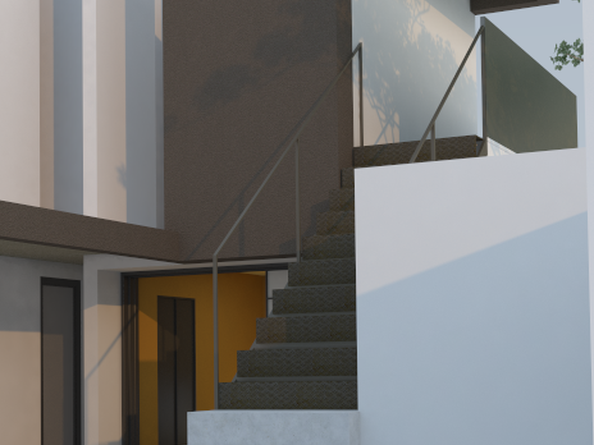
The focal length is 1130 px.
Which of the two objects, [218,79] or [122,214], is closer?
[218,79]

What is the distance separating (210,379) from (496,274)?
258 inches

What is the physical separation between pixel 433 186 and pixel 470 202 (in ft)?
0.86

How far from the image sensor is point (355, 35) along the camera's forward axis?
10.1 m

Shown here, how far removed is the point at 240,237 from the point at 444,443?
3785mm

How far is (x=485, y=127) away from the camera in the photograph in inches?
373

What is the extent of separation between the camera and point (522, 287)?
21.4 ft

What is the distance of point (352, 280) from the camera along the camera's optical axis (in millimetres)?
8338

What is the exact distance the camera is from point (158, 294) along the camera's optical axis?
39.0ft

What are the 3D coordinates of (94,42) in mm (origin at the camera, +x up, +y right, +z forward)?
(1722, -1943, 11323)

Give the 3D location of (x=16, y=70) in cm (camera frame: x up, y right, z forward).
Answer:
(147, -273, 1150)

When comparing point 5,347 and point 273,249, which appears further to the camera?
point 5,347

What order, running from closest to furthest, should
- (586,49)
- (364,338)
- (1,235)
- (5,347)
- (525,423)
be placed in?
(586,49), (525,423), (364,338), (1,235), (5,347)

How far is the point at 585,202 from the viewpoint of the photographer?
6.39 m

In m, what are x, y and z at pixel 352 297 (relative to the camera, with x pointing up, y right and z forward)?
(-0.53, 0.40, 8.05)

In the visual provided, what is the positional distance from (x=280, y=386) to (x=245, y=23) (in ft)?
13.0

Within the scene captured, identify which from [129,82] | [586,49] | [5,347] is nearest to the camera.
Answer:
[586,49]

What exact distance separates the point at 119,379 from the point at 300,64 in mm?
3642

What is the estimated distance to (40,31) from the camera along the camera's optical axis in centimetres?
1273

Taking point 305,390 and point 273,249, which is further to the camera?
point 273,249

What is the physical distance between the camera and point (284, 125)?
986 centimetres

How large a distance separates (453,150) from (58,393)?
4993 mm

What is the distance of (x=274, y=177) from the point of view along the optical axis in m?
9.86
